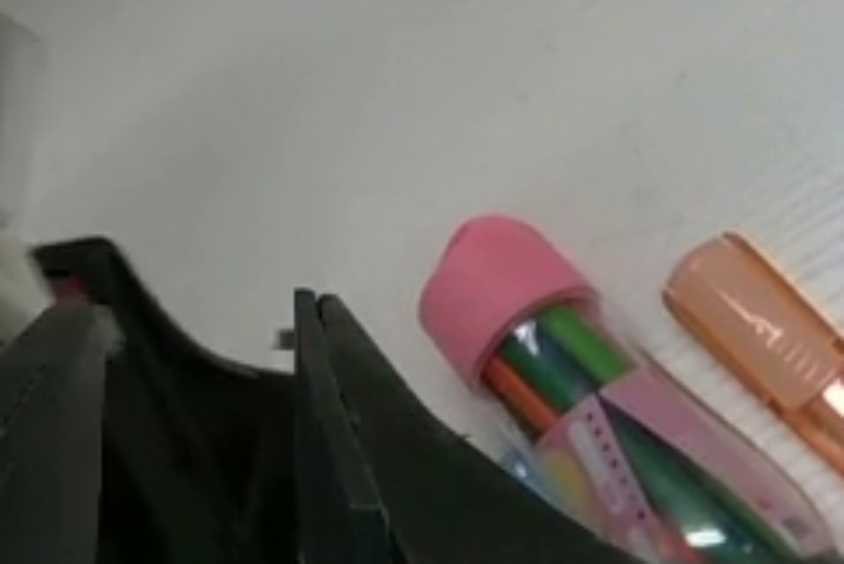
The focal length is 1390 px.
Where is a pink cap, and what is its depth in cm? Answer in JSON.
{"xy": [499, 271], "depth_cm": 35.9}
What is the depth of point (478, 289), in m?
0.359
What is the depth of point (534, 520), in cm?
8.7
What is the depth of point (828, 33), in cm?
37.1
